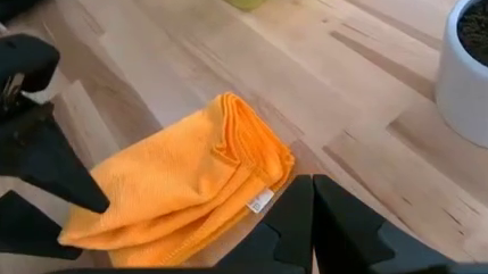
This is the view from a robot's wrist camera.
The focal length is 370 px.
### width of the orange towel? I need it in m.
0.102

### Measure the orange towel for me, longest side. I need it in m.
0.155

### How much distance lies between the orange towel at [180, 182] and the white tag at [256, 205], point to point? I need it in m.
0.059

